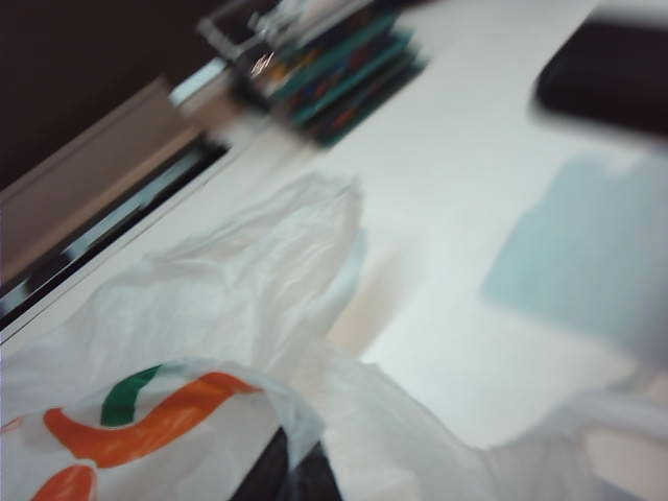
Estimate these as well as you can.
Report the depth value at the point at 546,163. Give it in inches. That's 12.9 in.
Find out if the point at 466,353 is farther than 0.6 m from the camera no
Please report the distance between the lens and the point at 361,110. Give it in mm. Somewhere near 434 mm.
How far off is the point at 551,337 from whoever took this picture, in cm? 25.6 cm or so.
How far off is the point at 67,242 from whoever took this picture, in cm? About 45.7 cm.
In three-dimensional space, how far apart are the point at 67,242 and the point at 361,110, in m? Somewhere around 0.307 m.
